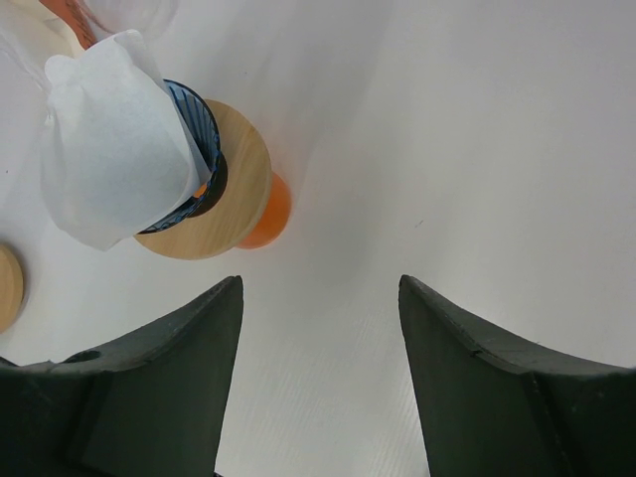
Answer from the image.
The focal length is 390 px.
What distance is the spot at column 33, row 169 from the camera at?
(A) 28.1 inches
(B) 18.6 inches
(B) 18.6 inches
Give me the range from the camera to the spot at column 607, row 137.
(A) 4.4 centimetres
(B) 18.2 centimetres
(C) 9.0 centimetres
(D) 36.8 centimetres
(D) 36.8 centimetres
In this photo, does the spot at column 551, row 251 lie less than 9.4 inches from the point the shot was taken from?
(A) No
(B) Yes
(A) No
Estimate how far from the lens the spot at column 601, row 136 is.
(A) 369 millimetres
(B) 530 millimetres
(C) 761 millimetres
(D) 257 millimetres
(A) 369 millimetres
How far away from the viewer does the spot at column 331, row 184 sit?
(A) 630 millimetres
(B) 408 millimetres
(B) 408 millimetres
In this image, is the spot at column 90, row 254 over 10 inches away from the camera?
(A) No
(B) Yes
(B) Yes
